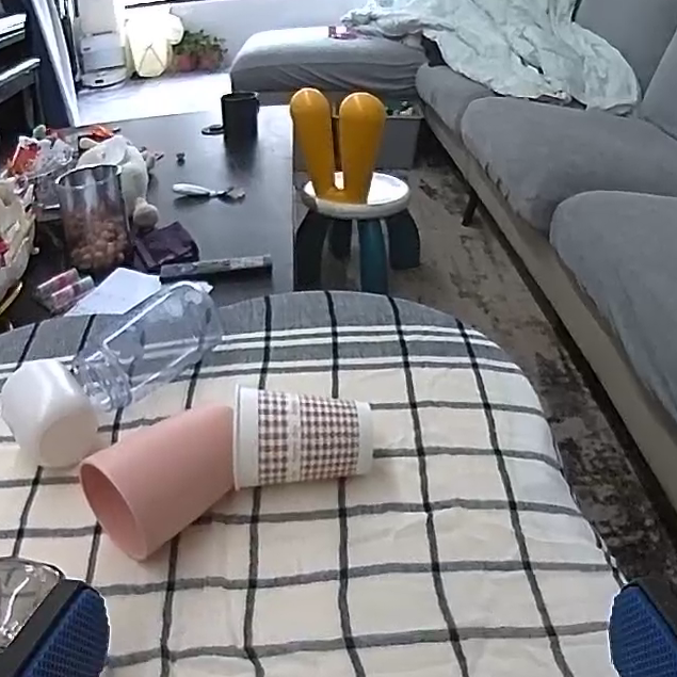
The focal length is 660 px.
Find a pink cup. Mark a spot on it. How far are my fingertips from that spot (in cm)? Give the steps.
Where the fingertips would meet: at (363, 584), depth ≈ 12.9 cm
Pink cup: at (162, 477), depth ≈ 38.3 cm
Ahead = object depth - fingertip depth = 38.3 - 12.9 = 25.4 cm
Right of the fingertips ≈ -11.9 cm
Down from the fingertips ≈ 0.8 cm
Distance = √(ahead² + right² + down²) = √(25.4² + (-11.9)² + 0.8²) = 28.1 cm
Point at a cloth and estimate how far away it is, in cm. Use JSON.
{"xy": [511, 33], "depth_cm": 194.4}
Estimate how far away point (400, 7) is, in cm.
242.1
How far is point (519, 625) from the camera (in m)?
0.37
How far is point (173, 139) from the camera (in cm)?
140.2
